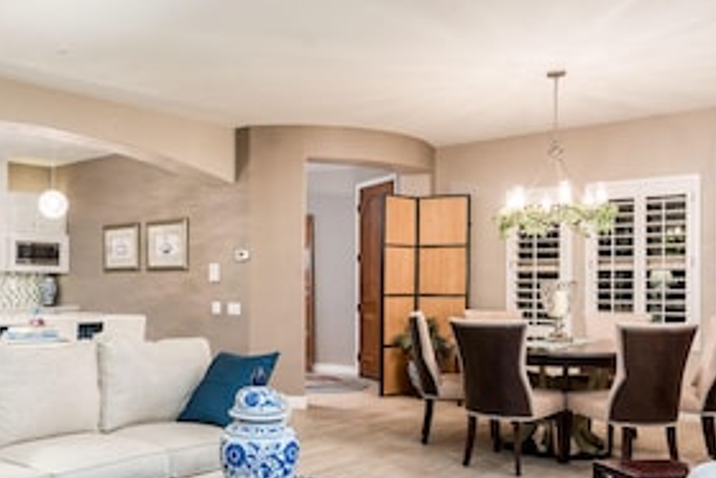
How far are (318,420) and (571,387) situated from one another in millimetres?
2237

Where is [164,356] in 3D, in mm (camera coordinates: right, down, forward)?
(-1004, 608, 3828)

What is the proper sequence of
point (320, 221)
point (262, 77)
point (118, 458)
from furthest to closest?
point (320, 221), point (262, 77), point (118, 458)

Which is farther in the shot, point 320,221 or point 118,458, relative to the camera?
point 320,221

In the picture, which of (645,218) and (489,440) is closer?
(489,440)

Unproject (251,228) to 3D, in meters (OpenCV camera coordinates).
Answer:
(-1.03, -0.08, 7.28)

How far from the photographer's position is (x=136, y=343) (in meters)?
3.76

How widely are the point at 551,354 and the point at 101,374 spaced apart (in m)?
3.00

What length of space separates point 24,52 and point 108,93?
42.3 inches

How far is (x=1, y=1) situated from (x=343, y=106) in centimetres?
326

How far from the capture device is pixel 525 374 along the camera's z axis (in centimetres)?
513

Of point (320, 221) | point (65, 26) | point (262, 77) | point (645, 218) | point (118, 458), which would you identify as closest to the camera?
point (118, 458)

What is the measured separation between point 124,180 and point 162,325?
1743 mm

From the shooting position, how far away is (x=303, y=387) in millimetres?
7260

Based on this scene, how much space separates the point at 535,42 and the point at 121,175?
4901 millimetres

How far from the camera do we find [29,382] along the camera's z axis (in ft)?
10.5

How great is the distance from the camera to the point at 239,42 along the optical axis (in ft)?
16.1

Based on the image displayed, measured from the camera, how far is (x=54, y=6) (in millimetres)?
4136

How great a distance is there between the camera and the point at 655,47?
18.0 ft

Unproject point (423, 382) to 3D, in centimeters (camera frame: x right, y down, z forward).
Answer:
(47, 111, 591)

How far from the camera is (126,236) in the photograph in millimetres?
8285

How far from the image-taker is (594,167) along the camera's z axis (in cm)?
782

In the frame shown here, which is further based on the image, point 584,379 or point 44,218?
point 44,218
